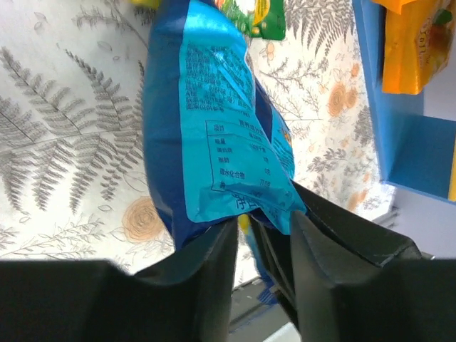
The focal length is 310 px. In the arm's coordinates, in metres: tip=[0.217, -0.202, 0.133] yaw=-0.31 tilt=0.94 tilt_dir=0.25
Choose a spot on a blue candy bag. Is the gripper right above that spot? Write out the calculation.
Blue candy bag: at (218, 152)
Where the gripper would land: (136, 152)
Error right in the image ≈ -0.011 m, after correcting for the viewing angle (in raw pixels, the point is right of the landing spot)
Error up in the image ≈ 0.030 m
Image right, in the arm's axes = (cos(yaw), sin(yaw)) = (cos(-0.31), sin(-0.31)) = (0.952, -0.305)
Image up, in the arm's axes = (-sin(yaw), cos(yaw)) = (0.305, 0.952)
Move = error right × image right + error up × image up = -0.011 × (0.952, -0.305) + 0.030 × (0.305, 0.952) = (-0.001, 0.032) m
Target = tip + move = (0.217, -0.202) + (-0.001, 0.032) = (0.216, -0.170) m
Distance to move = √((-0.001)² + 0.032²) = 0.032 m
Lined up (within 0.02 m)? 0.032 ≥ 0.02, so no
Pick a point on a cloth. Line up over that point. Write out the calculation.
Cloth: at (59, 203)
Where the gripper would land: (136, 152)
Error right in the image ≈ -0.055 m
Error up in the image ≈ -0.019 m
Image right, in the arm's axes = (cos(yaw), sin(yaw)) = (cos(-0.31), sin(-0.31)) = (0.952, -0.305)
Image up, in the arm's axes = (-sin(yaw), cos(yaw)) = (0.305, 0.952)
Move = error right × image right + error up × image up = -0.055 × (0.952, -0.305) + (-0.019) × (0.305, 0.952) = (-0.058, -0.001) m
Target = tip + move = (0.217, -0.202) + (-0.058, -0.001) = (0.159, -0.203) m
Distance to move = √((-0.058)² + (-0.001)²) = 0.058 m
Lined up before the move (within 0.02 m)? 0.058 ≥ 0.02, so no
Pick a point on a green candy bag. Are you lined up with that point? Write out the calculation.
Green candy bag: at (256, 16)
Where the gripper would land: (136, 152)
Error right in the image ≈ 0.110 m
Error up in the image ≈ 0.093 m
Image right, in the arm's axes = (cos(yaw), sin(yaw)) = (cos(-0.31), sin(-0.31)) = (0.952, -0.305)
Image up, in the arm's axes = (-sin(yaw), cos(yaw)) = (0.305, 0.952)
Move = error right × image right + error up × image up = 0.110 × (0.952, -0.305) + 0.093 × (0.305, 0.952) = (0.133, 0.055) m
Target = tip + move = (0.217, -0.202) + (0.133, 0.055) = (0.350, -0.147) m
Distance to move = √(0.133² + 0.055²) = 0.144 m
Lined up (within 0.02 m)? 0.144 ≥ 0.02, so no
